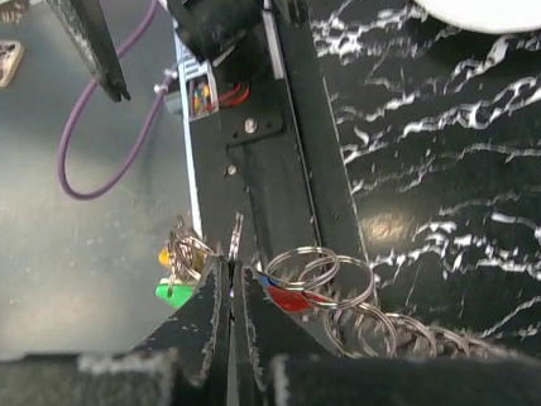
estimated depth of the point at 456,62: 0.517 meters.
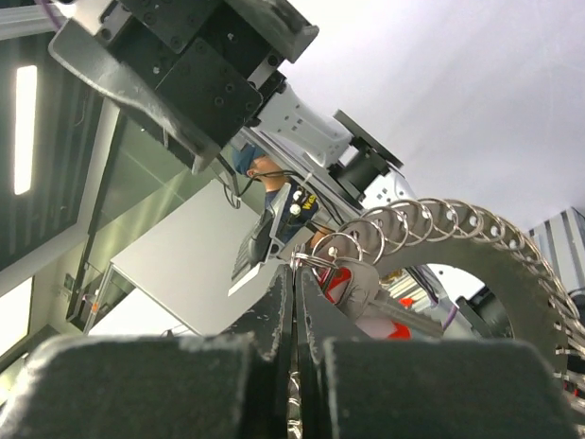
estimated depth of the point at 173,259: 2.339 meters.
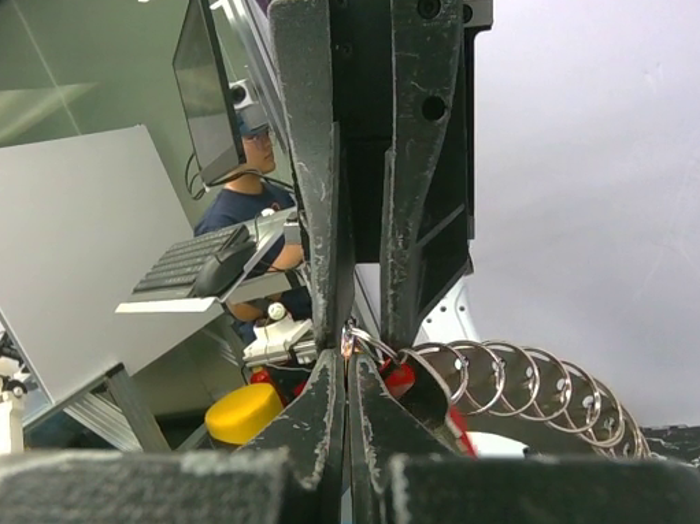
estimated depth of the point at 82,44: 2.780 meters.
